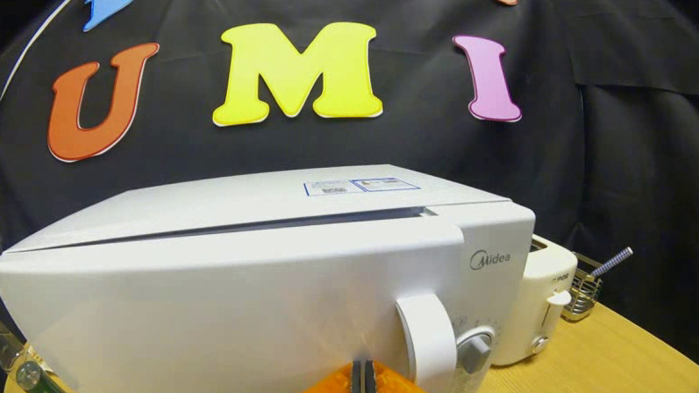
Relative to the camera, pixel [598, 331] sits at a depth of 27.0 centimetres.
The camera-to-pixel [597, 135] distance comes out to 59.3 centimetres.
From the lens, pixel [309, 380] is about 12.2 centimetres away.
